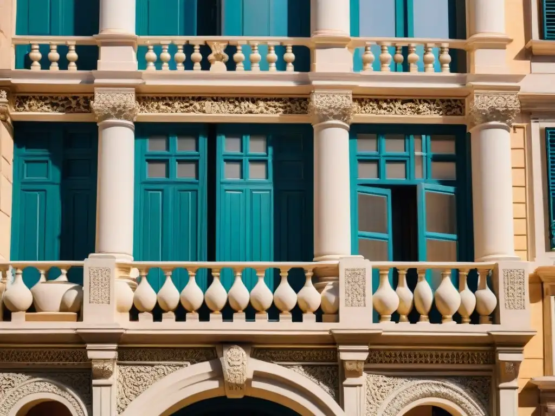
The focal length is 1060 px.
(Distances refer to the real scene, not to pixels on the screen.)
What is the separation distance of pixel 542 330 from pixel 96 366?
636 centimetres

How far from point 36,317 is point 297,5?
19.9 feet

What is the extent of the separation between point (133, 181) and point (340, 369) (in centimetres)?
403

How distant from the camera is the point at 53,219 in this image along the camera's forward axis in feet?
51.0

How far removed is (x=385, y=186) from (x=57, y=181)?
16.0 feet

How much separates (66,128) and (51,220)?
141cm

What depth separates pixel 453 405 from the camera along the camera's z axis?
14.7 meters

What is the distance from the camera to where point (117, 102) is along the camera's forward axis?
15258 mm

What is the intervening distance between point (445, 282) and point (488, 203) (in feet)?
4.52

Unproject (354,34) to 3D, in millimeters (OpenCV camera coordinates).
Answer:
(1180, -2645, 16234)

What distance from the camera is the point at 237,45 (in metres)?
15.8

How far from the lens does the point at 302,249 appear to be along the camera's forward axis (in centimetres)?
1554

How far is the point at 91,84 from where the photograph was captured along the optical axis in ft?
50.6

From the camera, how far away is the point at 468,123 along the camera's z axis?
15.8m

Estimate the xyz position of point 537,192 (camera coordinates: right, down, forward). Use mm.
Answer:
(3848, -236, 15703)

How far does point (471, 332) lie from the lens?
47.5ft

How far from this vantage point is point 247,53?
52.6 feet

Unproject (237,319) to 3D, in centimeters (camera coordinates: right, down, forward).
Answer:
(-55, 152, 1447)
